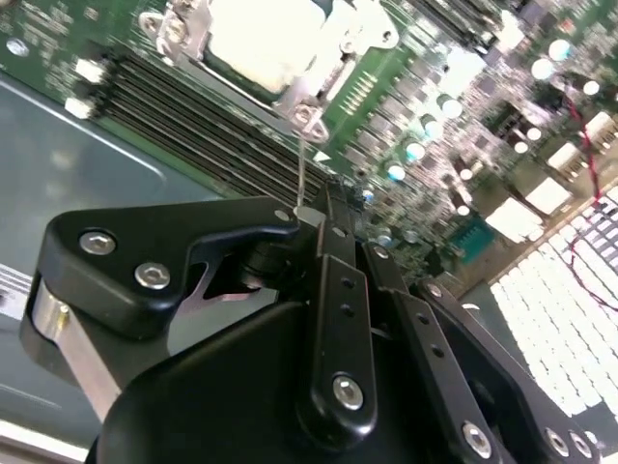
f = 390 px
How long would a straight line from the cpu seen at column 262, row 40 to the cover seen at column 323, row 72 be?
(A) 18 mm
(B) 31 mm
(B)
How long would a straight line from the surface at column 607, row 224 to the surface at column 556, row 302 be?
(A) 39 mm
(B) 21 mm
(A)
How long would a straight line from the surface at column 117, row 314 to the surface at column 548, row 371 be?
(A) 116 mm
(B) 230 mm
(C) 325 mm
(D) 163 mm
(D)
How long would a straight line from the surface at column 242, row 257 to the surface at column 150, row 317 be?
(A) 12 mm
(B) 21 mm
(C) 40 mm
(C)
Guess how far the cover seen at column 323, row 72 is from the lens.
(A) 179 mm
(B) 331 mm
(A)
